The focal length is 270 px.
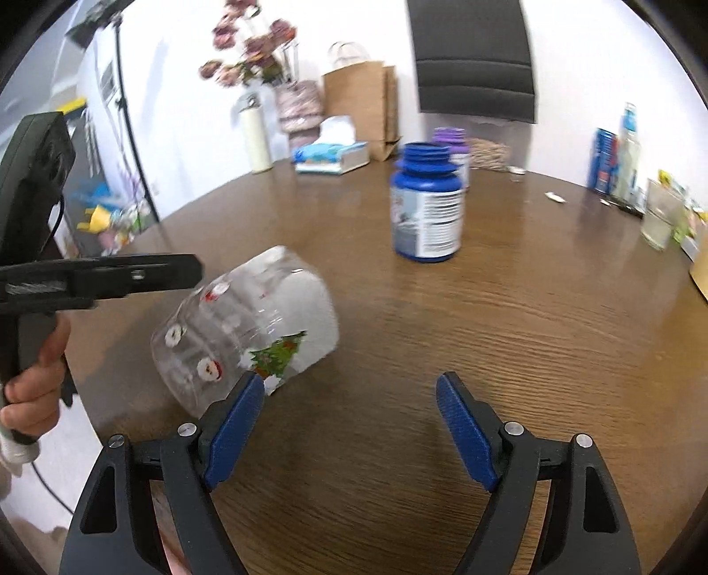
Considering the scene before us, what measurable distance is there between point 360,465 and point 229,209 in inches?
17.55

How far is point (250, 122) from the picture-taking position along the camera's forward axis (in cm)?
56.1

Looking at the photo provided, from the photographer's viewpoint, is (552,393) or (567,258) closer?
(552,393)

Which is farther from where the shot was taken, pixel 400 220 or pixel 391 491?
pixel 400 220

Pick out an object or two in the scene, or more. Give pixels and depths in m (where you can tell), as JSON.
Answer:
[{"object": "brown table", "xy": [509, 336], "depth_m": 0.157}, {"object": "blue-lidded jar", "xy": [427, 208], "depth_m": 0.196}, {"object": "clear plastic cup", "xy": [248, 327]}]

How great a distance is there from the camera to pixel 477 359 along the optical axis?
5.84 inches

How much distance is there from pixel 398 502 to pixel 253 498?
2.68 inches

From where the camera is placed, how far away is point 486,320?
0.171 m

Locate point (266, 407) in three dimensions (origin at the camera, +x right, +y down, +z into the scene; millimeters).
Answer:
(-47, 61, 140)

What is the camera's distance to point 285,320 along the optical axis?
126 millimetres

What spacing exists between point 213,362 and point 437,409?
114 mm

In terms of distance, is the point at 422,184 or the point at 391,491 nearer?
the point at 391,491

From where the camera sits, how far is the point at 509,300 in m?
0.182

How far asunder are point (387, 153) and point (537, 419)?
2.004 feet

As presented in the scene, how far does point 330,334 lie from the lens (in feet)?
0.473

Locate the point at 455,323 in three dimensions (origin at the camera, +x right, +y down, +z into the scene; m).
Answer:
(0.071, 0.016, 0.173)

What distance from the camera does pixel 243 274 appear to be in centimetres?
13.1

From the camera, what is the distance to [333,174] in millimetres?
503
